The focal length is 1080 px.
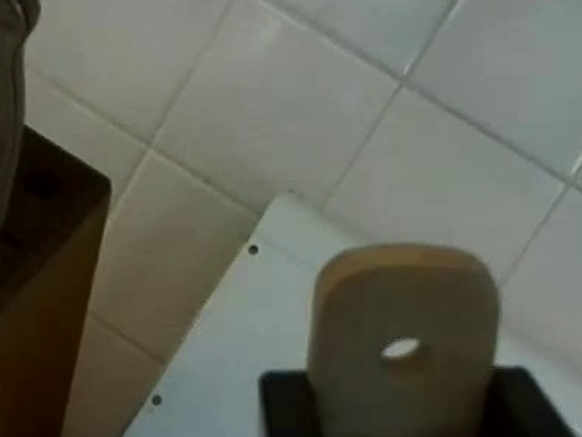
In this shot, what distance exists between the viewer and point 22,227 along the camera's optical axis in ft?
1.375

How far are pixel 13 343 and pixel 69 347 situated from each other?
0.098m

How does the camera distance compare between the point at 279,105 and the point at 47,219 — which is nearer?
the point at 47,219

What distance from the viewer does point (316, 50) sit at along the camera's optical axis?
0.637 m

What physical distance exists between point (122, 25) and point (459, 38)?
0.644 ft

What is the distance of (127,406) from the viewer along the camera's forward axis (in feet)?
2.167

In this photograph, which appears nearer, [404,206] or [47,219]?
[47,219]

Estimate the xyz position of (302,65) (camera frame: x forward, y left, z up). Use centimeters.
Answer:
(63.9, -0.5, 8.8)

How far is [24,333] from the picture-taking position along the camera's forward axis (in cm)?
44.4

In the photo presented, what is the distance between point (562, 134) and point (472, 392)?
1.598 feet

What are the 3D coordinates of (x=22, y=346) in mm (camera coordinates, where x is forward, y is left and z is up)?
(450, 115, -55)

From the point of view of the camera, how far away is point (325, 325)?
6.09 inches

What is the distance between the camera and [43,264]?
1.372ft

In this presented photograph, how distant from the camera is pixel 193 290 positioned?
65.3cm

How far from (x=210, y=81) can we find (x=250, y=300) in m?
0.165

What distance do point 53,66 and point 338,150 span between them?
180 millimetres

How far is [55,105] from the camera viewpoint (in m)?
0.655

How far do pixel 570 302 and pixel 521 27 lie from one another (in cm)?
15.8

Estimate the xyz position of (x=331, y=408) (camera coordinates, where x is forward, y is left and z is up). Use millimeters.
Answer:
(159, -6, -28)

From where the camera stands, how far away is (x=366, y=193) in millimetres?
639
